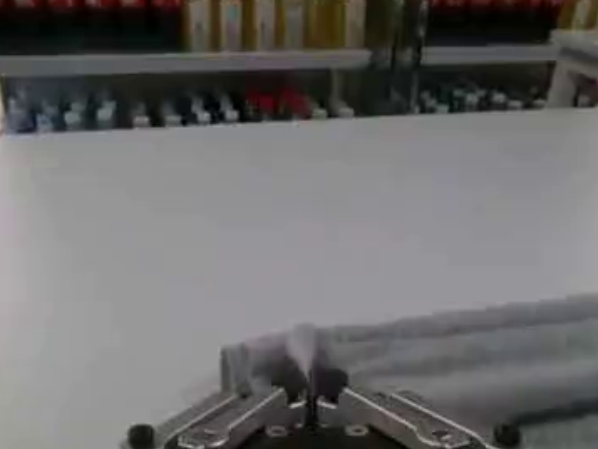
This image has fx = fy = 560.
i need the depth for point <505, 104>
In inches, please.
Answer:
Its depth is about 59.7 in.
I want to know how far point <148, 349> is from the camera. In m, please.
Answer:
I'd say 0.255 m.
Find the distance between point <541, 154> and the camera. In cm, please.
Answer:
Maybe 52.4 cm.
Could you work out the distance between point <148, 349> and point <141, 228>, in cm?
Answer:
~12.3 cm
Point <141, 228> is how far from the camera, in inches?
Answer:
It's about 14.2 in away.
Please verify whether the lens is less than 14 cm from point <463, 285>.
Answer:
no
